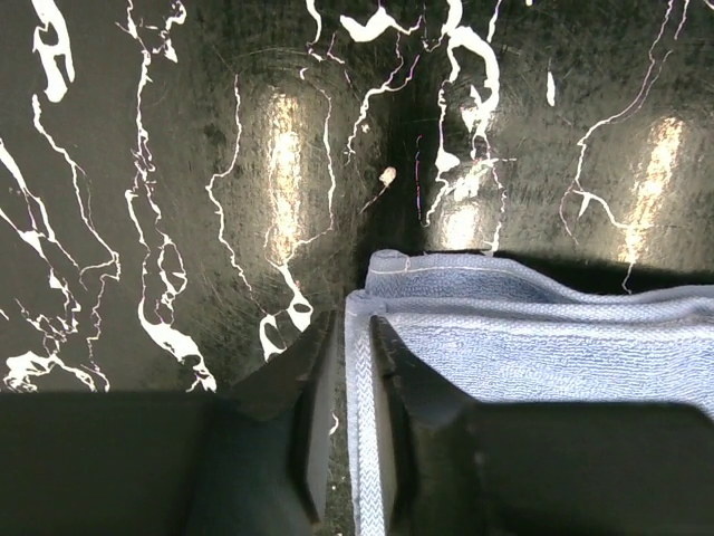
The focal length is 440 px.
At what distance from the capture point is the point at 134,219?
17.2 cm

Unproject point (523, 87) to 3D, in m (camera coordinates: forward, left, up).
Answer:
(0.140, -0.054, 0.060)

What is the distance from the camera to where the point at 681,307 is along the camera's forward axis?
0.515 feet

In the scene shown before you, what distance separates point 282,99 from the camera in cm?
14.8

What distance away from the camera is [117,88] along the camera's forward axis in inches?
5.96

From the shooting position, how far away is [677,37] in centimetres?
13.0

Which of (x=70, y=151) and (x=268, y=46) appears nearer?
(x=268, y=46)

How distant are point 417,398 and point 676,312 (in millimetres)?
132

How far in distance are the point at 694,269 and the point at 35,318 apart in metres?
0.278

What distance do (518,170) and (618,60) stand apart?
43mm

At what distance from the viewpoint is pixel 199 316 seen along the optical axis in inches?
7.46

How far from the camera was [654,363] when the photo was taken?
0.164 meters

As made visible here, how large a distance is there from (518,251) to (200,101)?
0.127 metres

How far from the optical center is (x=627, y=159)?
0.146 meters

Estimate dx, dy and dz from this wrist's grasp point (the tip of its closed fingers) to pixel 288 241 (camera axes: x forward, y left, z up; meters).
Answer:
(0.021, 0.026, 0.031)

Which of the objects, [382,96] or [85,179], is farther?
[85,179]

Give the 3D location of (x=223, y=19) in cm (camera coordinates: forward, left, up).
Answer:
(13.9, 4.4, 8.2)

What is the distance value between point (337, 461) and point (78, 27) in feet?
0.691

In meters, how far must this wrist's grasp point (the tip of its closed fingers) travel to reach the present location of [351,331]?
0.016

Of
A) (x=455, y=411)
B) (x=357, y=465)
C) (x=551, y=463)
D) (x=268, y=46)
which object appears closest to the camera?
(x=551, y=463)

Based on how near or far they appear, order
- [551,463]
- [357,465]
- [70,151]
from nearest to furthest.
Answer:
1. [551,463]
2. [70,151]
3. [357,465]

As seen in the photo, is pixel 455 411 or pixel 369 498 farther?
pixel 369 498

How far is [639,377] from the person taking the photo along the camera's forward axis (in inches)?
6.61

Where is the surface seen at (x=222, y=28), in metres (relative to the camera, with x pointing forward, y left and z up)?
(0.140, 0.044, 0.079)

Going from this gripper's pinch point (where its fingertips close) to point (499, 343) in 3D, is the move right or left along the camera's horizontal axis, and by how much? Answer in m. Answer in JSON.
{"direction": "right", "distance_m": 0.056}

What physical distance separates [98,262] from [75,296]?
2.3 centimetres

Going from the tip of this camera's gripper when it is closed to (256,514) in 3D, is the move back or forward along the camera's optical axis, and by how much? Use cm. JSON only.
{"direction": "back", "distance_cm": 9.2}
